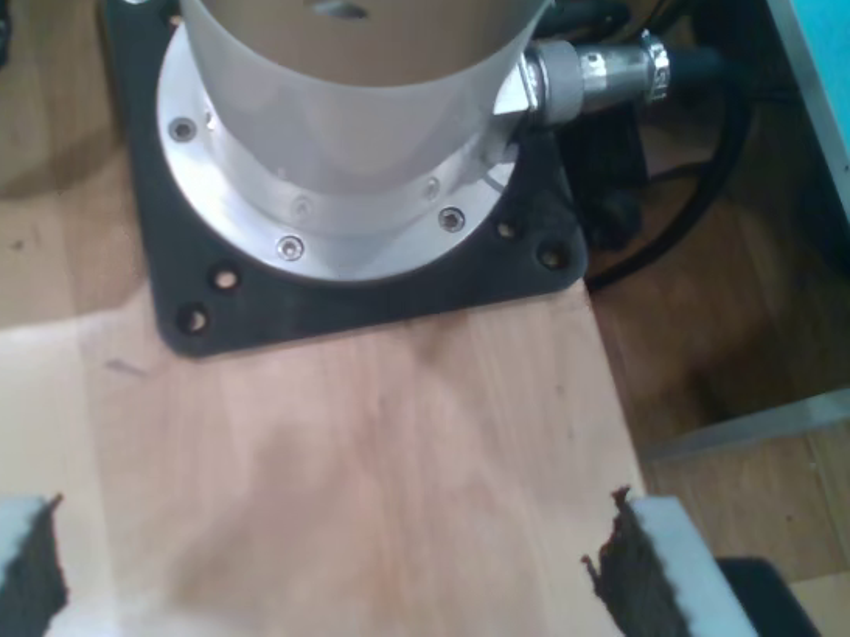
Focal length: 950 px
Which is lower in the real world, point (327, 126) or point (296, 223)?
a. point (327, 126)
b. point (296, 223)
b. point (296, 223)
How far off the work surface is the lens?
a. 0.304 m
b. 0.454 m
a. 0.304 m
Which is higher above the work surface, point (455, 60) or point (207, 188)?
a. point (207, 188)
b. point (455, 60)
b. point (455, 60)
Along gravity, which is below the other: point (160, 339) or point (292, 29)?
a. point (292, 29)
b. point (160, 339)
b. point (160, 339)
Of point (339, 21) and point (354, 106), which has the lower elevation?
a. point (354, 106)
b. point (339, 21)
a. point (354, 106)
